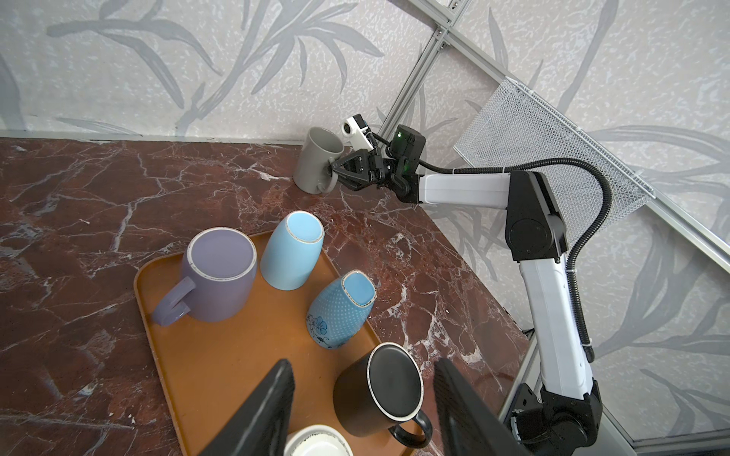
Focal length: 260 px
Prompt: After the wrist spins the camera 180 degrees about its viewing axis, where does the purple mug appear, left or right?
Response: right

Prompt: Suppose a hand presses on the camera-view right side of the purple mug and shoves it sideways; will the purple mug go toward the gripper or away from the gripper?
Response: away from the gripper

